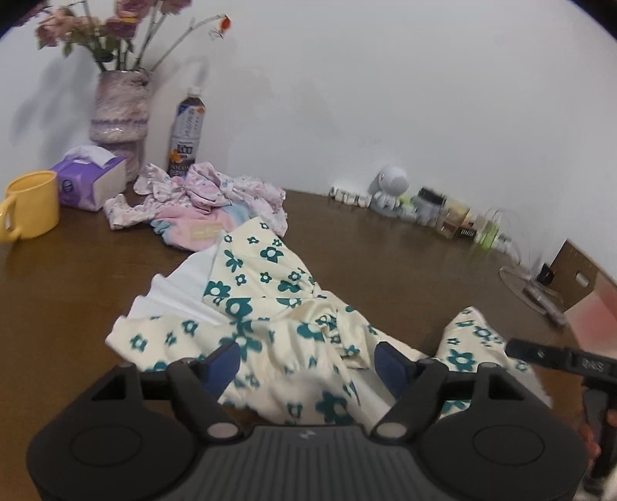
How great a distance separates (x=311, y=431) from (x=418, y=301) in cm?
37.7

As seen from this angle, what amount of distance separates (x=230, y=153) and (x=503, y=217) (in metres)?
1.008

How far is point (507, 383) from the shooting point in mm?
76

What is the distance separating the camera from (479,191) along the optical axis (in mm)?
856

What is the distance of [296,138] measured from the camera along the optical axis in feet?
2.059

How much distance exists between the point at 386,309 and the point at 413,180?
56.8cm

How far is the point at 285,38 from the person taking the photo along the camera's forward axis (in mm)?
470

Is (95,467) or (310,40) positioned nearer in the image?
(95,467)

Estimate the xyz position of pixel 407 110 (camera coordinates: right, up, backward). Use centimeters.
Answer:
(26.7, 45.3, -64.1)

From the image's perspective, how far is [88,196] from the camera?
342 mm

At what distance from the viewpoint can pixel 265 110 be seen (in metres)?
0.568

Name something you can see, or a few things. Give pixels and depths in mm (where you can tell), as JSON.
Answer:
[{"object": "crumpled floral garment", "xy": [270, 308]}, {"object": "brown table", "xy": [386, 239], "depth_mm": 578}]

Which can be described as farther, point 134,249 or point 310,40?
point 310,40

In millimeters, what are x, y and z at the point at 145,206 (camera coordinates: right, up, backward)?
(-245, 110, -375)

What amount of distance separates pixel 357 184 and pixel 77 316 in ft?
2.307

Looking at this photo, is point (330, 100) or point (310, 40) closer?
point (310, 40)

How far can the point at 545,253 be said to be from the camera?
1.088 m

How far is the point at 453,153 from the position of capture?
748 millimetres
